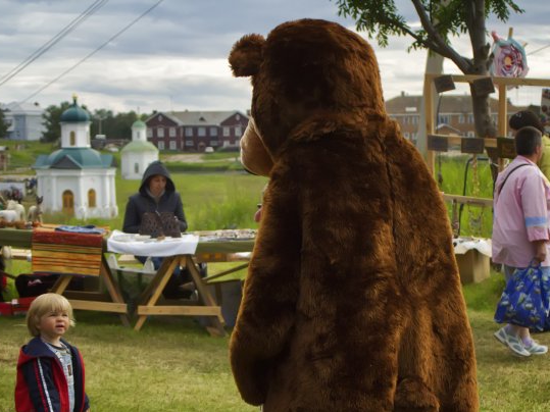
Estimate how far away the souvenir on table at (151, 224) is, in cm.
1043.8
